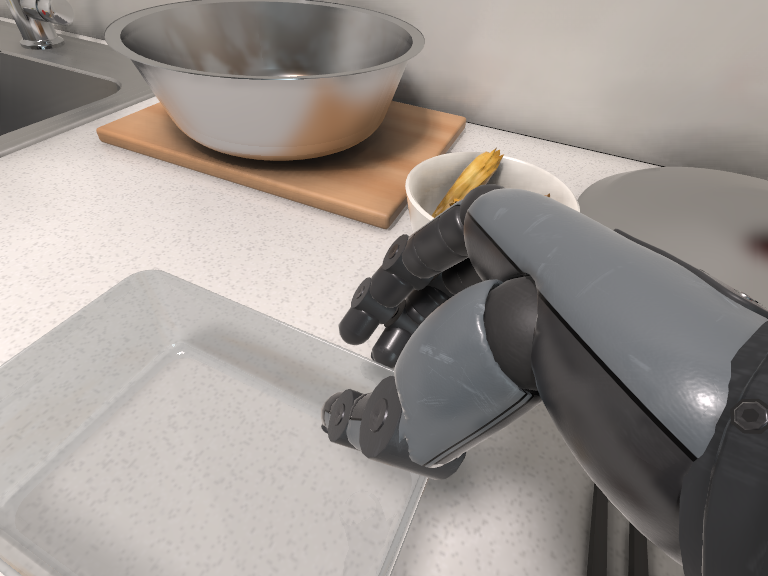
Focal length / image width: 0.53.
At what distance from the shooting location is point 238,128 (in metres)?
0.33

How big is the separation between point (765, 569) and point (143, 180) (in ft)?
1.41

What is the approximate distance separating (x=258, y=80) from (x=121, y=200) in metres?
0.16

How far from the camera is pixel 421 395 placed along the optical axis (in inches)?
3.78

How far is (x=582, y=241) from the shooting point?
0.08m

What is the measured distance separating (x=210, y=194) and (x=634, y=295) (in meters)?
0.36

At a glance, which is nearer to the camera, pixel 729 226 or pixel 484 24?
pixel 729 226

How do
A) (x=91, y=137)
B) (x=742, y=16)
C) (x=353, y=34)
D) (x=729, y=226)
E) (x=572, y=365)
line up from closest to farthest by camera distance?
(x=572, y=365) < (x=729, y=226) < (x=742, y=16) < (x=91, y=137) < (x=353, y=34)

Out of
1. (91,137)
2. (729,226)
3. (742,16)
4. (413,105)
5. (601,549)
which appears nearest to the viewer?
(601,549)

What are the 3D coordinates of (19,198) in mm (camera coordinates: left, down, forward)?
(294, -72, 339)

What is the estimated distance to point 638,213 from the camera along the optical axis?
1.061ft

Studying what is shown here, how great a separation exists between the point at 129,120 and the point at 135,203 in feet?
0.44

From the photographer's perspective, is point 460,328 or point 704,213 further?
point 704,213

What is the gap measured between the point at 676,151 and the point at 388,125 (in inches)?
11.88

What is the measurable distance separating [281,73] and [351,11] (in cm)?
10.4

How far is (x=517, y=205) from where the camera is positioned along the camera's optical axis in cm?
10.8

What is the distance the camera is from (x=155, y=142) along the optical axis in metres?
0.39

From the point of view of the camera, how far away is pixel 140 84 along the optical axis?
526mm

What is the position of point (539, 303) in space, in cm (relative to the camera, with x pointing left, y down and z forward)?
(-2.9, 0.3, 8.0)

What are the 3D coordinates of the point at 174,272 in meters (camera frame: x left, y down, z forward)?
(0.143, -0.011, 0.288)

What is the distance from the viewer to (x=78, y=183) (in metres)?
0.36

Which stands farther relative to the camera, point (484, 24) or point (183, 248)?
point (484, 24)

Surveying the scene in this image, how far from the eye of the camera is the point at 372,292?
17.7 cm
